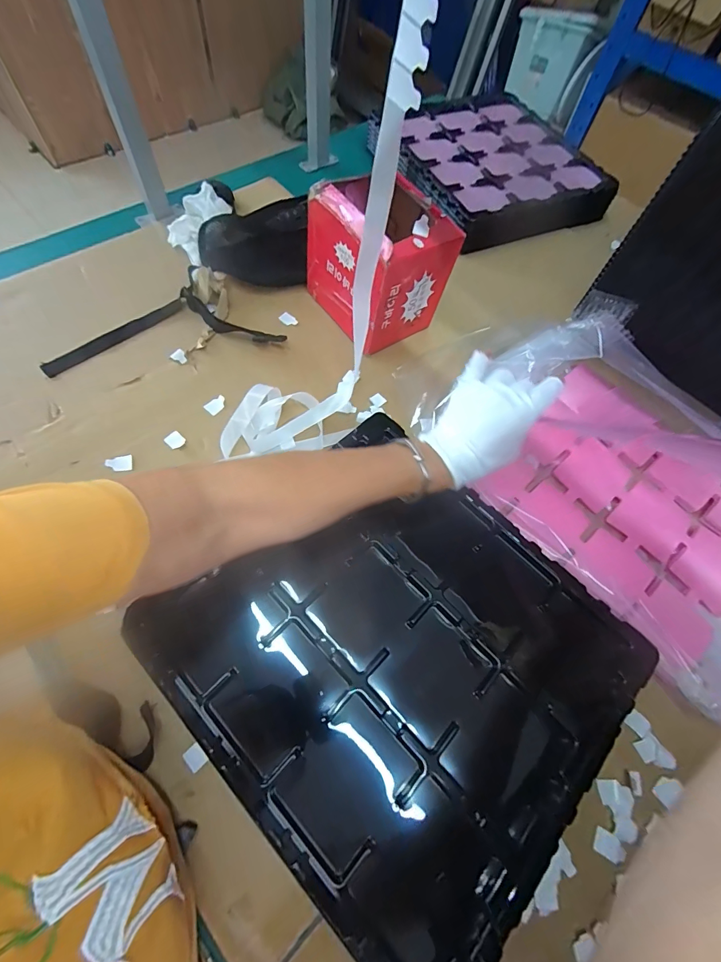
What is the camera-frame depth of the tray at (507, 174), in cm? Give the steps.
Opposite edges: (406, 177), (615, 179)
True size parallel to the image plane ≈ 38.7 cm
Size in the image = √((615 - 406)² + (179 - 177)²) = 209 px
Focal length ≈ 390 px
Depth = focal length × true size / size in the image = 390 × 38.7 / 209 = 72.2 cm
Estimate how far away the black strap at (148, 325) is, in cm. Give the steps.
Opposite edges: (42, 371), (285, 335)
True size parallel to the image plane ≈ 33.7 cm
Size in the image = √((285 - 42)² + (371 - 335)²) = 246 px
Depth = focal length × true size / size in the image = 390 × 33.7 / 246 = 53.4 cm
